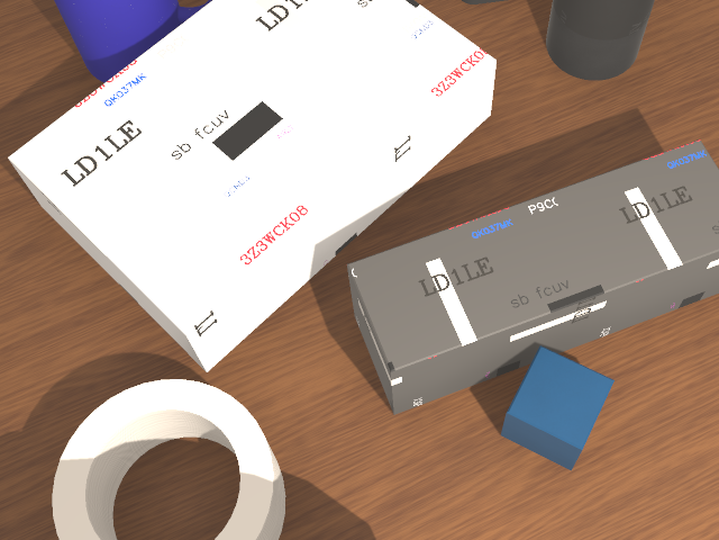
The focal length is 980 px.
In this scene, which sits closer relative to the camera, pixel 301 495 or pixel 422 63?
pixel 301 495

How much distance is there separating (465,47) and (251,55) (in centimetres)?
12.6

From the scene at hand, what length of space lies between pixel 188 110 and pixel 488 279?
202 mm

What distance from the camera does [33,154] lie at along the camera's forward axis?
558 millimetres

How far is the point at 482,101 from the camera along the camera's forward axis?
0.595m

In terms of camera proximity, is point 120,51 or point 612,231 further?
point 120,51

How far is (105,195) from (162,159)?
1.47 inches

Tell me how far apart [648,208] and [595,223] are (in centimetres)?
2.9

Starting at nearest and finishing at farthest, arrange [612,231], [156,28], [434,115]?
[612,231] < [434,115] < [156,28]

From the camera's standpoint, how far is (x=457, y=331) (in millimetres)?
483

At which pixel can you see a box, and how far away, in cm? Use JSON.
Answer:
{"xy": [254, 152], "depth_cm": 55.1}

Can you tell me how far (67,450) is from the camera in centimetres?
48.9

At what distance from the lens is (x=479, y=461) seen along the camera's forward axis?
52.4 centimetres

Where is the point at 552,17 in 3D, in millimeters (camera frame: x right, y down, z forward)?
(121, -158, 614)

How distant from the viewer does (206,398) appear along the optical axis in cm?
49.7

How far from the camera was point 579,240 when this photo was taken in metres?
0.502

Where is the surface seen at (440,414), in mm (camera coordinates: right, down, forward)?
(44, 79, 536)

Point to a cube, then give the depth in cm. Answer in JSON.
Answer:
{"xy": [556, 407], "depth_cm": 49.2}

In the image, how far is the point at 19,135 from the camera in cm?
63.4
